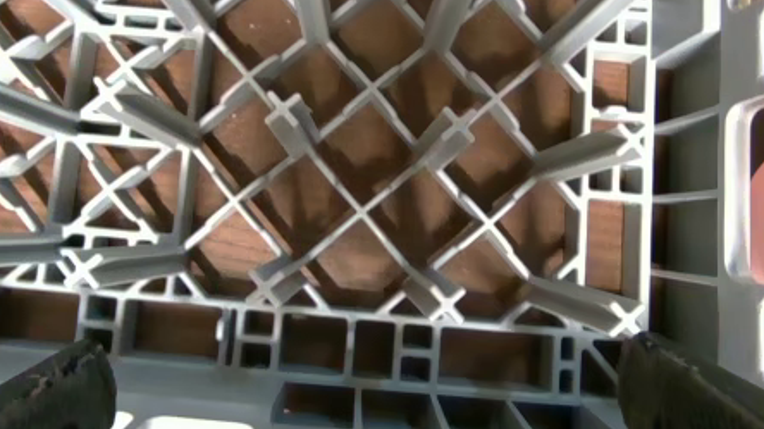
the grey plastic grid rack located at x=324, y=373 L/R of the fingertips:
Left
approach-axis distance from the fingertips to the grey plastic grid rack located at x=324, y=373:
4in
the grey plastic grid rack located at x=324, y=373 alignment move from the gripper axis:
1in left, 4in down
